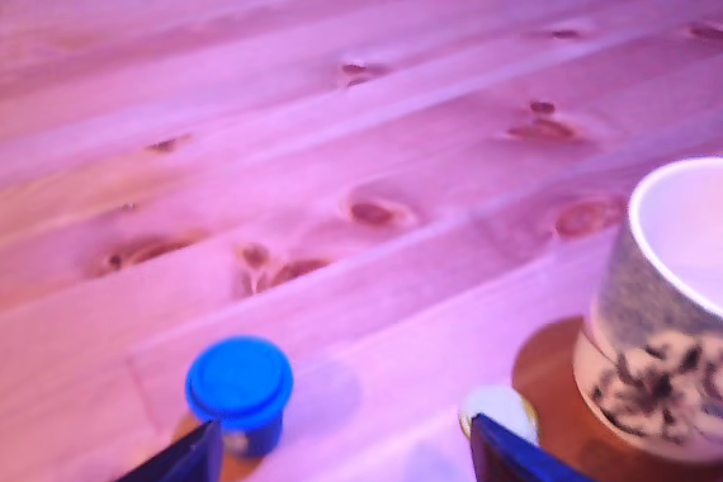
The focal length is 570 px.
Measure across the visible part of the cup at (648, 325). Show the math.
True size ~ 10.1 cm
Opposite edges: (648, 175), (648, 450)
Size in the image = 450 - 175 = 275 px
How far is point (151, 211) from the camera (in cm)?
31.2
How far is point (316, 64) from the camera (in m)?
0.408
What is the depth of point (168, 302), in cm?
27.1
